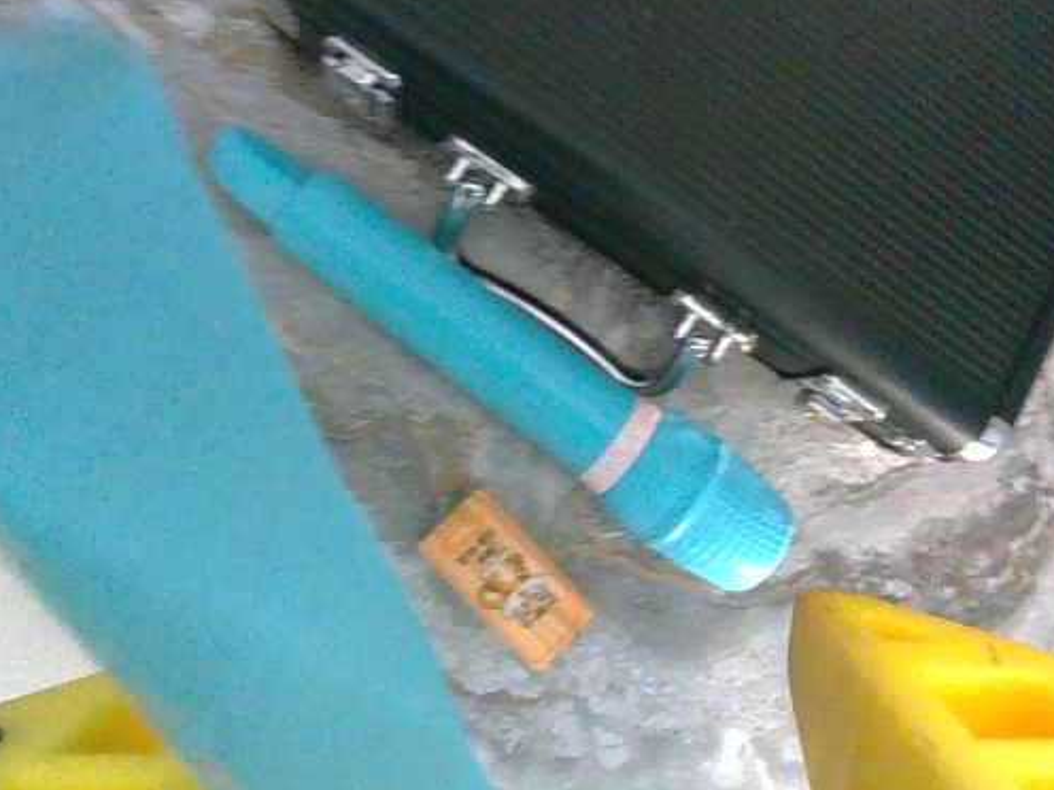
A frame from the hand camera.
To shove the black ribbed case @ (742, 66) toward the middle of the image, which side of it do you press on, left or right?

Right

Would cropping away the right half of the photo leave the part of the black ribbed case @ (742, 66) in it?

No

